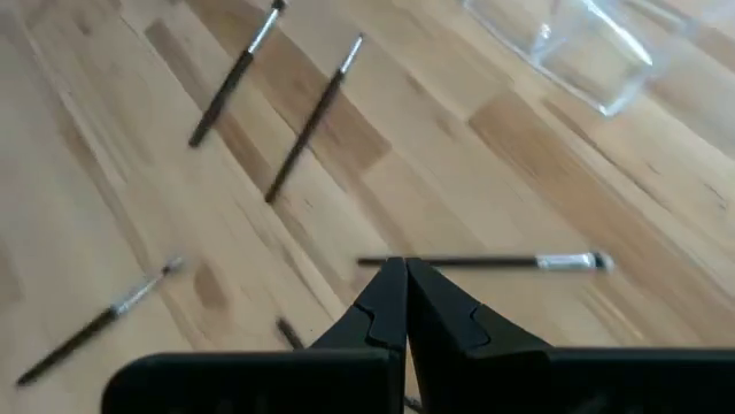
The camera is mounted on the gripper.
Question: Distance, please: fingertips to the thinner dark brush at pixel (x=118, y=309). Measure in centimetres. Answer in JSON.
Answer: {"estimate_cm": 23.4}

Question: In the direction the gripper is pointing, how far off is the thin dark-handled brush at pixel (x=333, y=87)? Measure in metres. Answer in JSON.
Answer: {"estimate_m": 0.181}

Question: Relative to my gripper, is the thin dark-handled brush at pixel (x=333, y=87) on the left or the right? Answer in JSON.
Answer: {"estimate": "left"}

